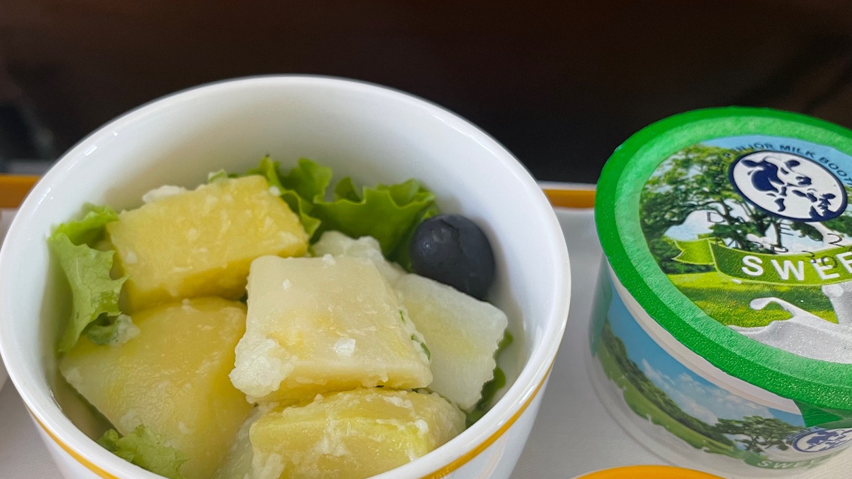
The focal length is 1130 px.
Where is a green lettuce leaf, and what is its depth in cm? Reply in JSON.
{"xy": [349, 203], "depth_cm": 23.0}
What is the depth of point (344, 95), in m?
0.227
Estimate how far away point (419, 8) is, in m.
0.271
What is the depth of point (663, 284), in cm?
20.5
